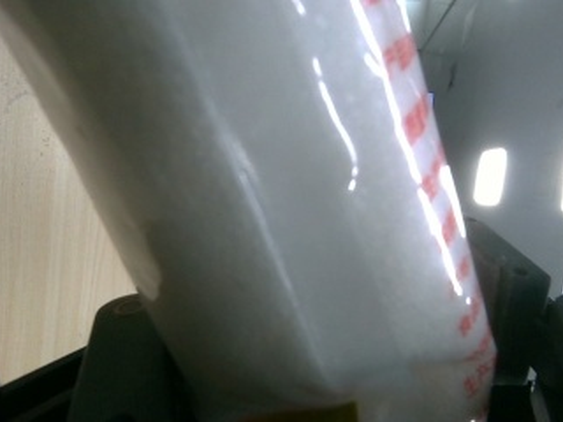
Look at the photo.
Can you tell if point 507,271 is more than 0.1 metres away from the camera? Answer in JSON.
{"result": false}

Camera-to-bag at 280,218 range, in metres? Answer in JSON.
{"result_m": 0.054}

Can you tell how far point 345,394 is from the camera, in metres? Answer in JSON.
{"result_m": 0.060}

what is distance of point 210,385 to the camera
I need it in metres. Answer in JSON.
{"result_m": 0.064}

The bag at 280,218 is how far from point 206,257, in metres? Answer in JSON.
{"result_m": 0.012}

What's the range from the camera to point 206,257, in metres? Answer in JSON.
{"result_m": 0.056}

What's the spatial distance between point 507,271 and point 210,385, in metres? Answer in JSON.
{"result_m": 0.059}

